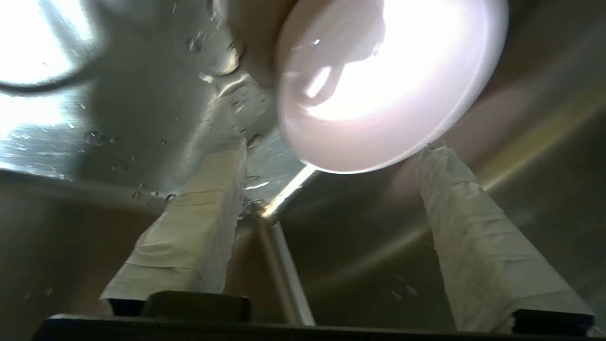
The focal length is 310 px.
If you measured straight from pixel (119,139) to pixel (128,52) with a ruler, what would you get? 60 millimetres
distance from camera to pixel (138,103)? 180 millimetres
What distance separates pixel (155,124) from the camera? 195 millimetres
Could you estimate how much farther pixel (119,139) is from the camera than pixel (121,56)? 35 millimetres
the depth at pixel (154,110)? 186 millimetres
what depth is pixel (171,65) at 171 millimetres
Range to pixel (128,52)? 160 millimetres
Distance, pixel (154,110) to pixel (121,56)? 35 millimetres
